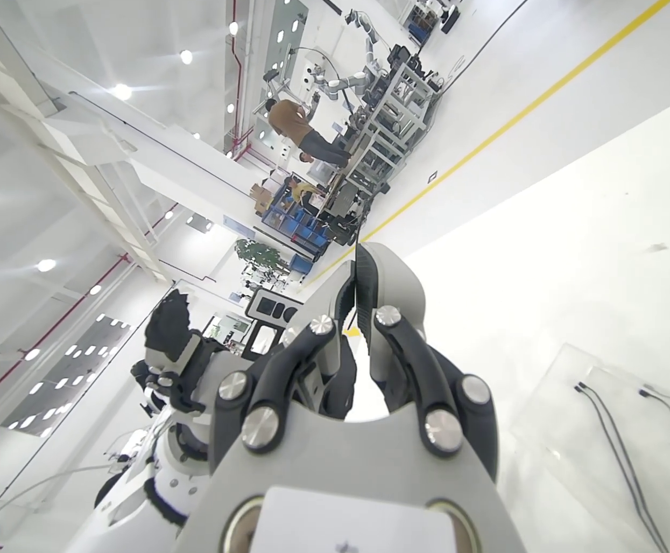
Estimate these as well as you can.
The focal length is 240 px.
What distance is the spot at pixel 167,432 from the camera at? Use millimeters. 225 mm.
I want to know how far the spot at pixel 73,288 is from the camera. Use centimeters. 535.5 cm.
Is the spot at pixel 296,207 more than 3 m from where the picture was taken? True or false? True.
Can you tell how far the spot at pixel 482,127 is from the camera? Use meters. 1.922 m.
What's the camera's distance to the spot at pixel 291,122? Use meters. 3.254 m.
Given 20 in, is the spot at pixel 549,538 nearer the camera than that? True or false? True.
